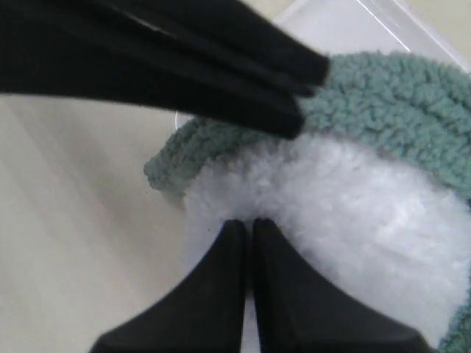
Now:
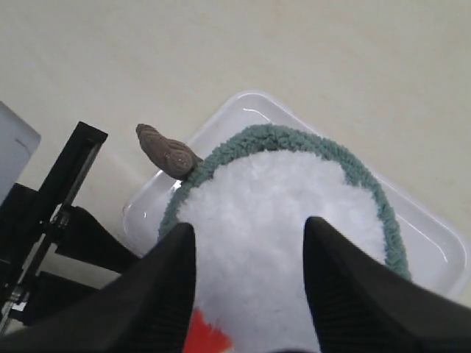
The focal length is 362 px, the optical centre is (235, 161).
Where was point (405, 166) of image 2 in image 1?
out of view
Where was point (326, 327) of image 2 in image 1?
on the gripper
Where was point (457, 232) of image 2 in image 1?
out of view
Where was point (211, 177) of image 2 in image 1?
moved
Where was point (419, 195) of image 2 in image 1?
out of view
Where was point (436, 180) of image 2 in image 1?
out of view
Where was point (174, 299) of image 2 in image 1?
on the gripper
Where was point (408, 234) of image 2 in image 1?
out of view
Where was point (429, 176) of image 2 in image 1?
out of view
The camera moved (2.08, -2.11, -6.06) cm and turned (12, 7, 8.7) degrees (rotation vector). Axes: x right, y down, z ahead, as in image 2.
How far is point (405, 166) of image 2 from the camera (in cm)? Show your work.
Same point in image 1: out of view, so can't triangulate
Depth ≈ 35.6 cm
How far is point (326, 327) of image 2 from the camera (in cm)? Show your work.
Same point in image 1: it moves with the camera, so can't triangulate
Depth ≈ 9.5 cm
